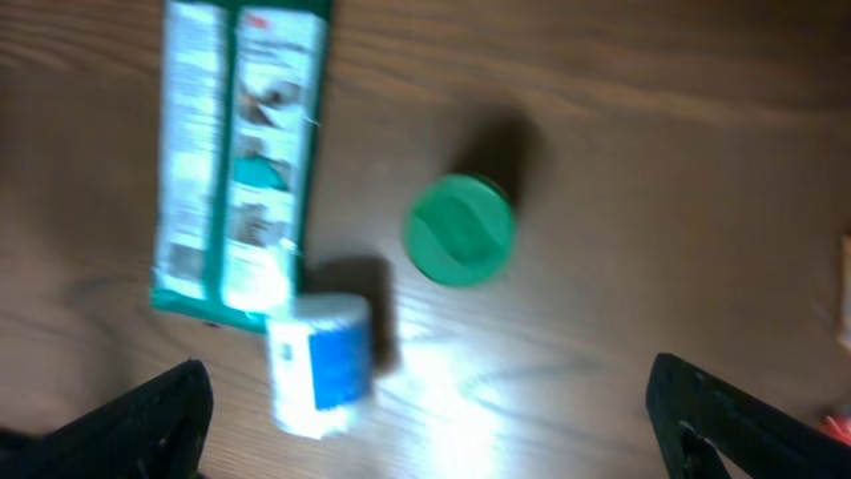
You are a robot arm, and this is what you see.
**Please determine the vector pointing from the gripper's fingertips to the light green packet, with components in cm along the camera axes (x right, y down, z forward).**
-13.6, -18.1, 23.4

